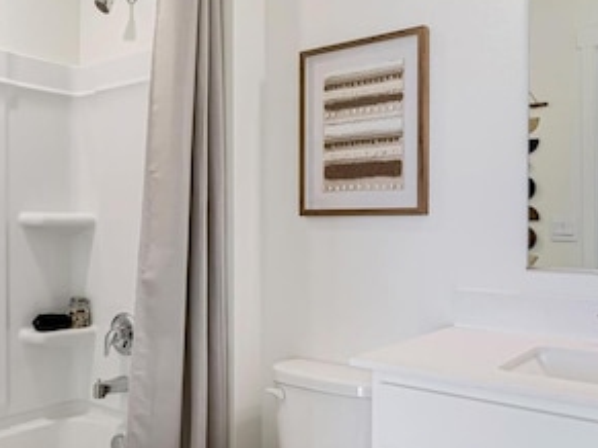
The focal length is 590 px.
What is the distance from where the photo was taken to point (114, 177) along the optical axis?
2372 mm

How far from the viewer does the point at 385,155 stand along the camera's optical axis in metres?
1.89

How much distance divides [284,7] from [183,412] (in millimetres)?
1467

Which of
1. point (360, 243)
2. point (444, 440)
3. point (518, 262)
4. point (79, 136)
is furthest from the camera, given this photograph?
point (79, 136)

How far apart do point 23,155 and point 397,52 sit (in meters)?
1.52

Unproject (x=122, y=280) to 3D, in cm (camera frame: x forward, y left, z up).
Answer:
(235, 72, -23)

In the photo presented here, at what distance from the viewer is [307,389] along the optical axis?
1757 mm

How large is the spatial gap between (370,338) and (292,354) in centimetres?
32

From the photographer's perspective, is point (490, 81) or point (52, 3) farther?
point (52, 3)

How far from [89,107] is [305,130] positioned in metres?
1.01

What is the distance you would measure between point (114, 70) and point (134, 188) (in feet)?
1.62

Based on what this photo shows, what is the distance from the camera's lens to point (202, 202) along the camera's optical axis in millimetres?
1959

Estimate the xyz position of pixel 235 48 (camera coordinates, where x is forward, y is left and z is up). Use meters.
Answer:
(2.04, 0.22, 0.60)

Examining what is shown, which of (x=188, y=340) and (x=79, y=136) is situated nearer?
(x=188, y=340)

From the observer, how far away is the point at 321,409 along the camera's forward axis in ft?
5.67

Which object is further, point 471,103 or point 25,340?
point 25,340

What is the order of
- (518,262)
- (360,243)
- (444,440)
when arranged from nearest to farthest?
(444,440) → (518,262) → (360,243)

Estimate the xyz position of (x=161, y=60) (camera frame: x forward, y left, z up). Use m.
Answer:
(1.94, 0.46, 0.53)

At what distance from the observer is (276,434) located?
2.03 metres

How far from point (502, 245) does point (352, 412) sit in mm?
634

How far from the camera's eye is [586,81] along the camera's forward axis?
159 cm

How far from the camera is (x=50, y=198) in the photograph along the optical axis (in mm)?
2434

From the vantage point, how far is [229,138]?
6.64 feet
